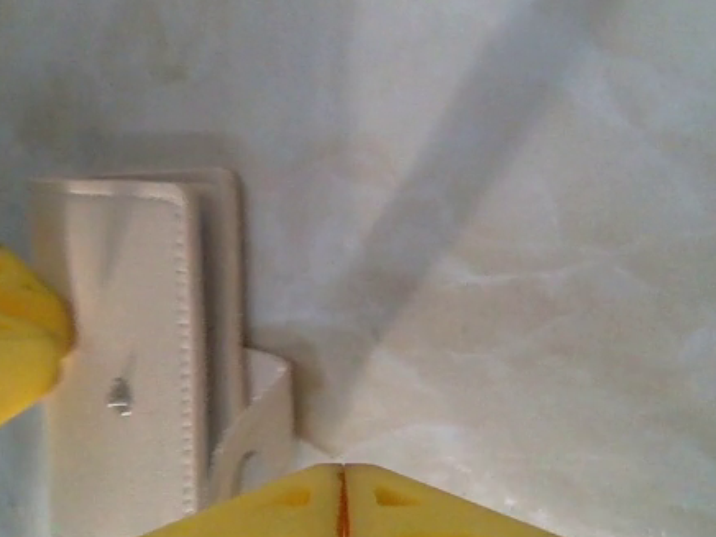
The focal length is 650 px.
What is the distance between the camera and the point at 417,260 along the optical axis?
0.394 feet

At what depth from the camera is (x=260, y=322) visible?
0.148 metres

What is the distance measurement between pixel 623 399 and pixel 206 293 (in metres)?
0.089

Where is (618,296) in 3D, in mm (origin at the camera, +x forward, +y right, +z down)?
(100, 40, 4)

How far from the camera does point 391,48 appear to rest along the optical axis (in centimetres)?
11.7

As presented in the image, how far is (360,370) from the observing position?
13.2cm

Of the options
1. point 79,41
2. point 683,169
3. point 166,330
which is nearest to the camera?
point 683,169

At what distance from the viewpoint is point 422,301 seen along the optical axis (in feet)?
0.396

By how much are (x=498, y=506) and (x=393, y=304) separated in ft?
0.134

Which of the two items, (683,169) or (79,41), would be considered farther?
(79,41)

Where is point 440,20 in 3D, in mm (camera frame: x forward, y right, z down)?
(111, 14, -43)

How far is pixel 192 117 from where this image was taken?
0.152 metres

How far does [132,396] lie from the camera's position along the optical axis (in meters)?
0.154

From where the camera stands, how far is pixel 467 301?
11.5 cm

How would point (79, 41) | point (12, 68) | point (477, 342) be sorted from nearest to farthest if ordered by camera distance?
point (477, 342)
point (79, 41)
point (12, 68)

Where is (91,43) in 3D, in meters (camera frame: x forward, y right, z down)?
(0.174, -0.073, -0.062)

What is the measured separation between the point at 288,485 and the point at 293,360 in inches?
2.39

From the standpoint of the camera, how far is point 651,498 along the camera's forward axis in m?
0.101

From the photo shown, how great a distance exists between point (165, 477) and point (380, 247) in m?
0.077

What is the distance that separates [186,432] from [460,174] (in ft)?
0.273

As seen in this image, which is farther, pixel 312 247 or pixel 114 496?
pixel 114 496

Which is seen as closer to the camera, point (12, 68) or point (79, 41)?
point (79, 41)

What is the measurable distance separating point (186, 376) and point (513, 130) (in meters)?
0.086
